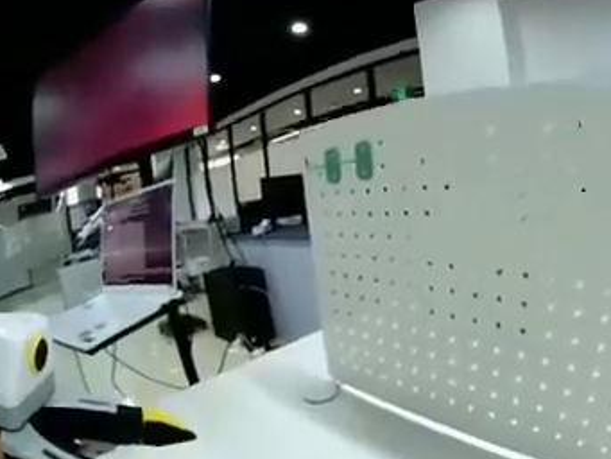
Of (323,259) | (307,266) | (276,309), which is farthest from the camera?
(276,309)

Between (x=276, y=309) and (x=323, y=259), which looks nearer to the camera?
(x=323, y=259)

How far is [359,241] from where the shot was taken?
442 mm

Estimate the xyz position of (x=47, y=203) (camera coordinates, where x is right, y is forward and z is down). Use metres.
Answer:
(-4.339, 5.300, -0.671)

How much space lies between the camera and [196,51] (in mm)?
626

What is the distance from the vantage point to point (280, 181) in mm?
3084

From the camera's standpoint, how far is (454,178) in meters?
0.330

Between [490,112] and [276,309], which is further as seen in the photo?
[276,309]

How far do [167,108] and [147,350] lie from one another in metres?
2.804

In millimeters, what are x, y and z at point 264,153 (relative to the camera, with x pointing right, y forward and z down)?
(-590, 5250, -1078)

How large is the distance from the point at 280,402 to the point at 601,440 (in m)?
0.421

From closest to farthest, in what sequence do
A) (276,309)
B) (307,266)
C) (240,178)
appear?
(307,266)
(276,309)
(240,178)

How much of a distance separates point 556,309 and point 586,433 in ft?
0.413

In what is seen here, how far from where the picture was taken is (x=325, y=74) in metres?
4.456

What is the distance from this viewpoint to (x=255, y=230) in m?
2.935

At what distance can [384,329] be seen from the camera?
1.411 feet

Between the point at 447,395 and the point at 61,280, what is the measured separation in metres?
4.258

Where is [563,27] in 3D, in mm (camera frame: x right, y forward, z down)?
(1702, 1967, -1574)

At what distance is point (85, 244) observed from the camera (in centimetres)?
404.7

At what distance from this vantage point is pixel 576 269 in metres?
0.244

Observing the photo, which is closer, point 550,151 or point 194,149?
point 550,151

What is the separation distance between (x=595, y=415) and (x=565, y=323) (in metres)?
0.093

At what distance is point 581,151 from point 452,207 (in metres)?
0.134
